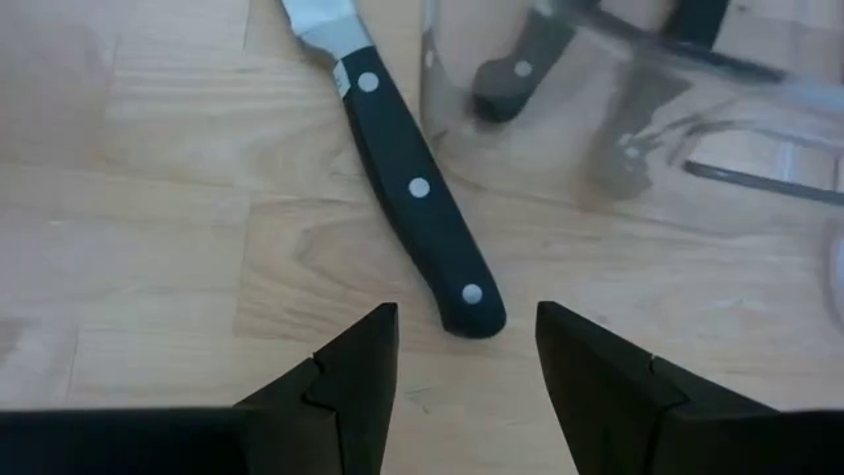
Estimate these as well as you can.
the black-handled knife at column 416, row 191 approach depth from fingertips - 4 cm
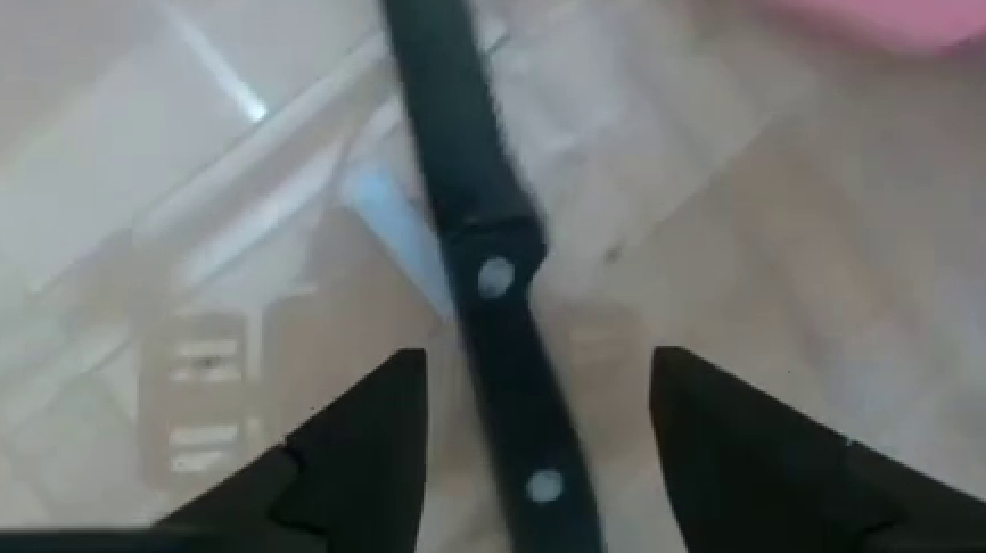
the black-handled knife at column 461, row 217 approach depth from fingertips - 4 cm
